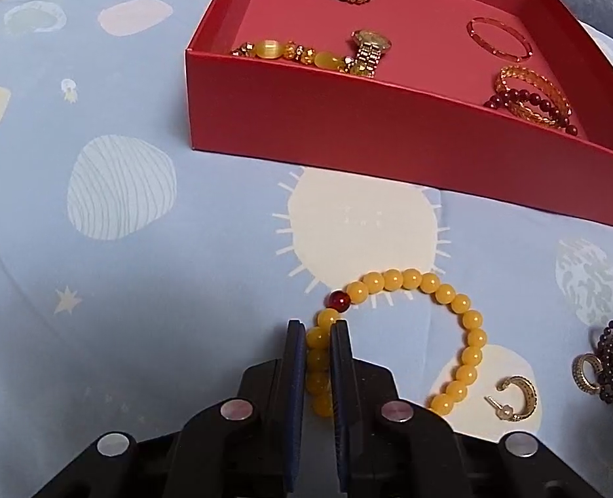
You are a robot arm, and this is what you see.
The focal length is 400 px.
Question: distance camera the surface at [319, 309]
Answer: 0.134 m or so.

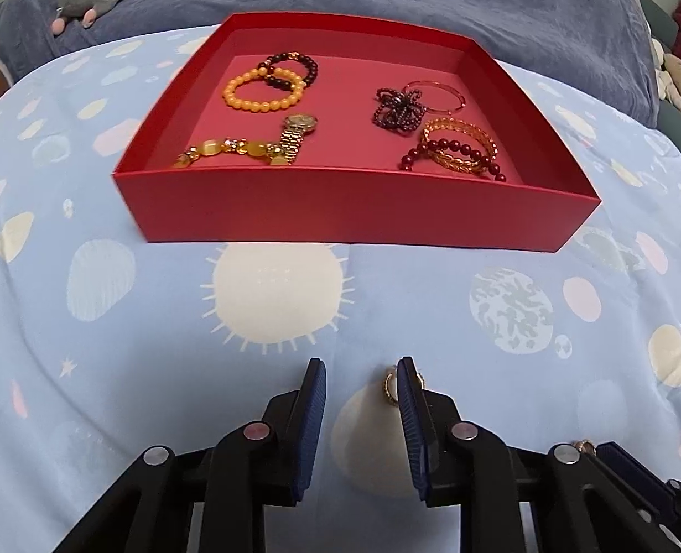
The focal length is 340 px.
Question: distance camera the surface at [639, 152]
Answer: 0.314 m or so.

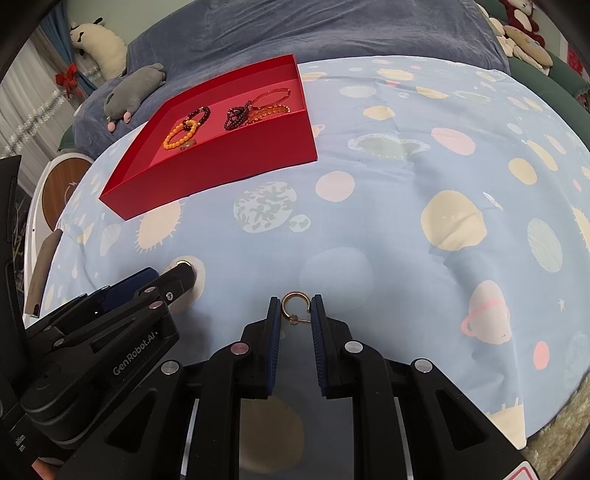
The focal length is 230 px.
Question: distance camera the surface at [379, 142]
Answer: 0.178 m or so.

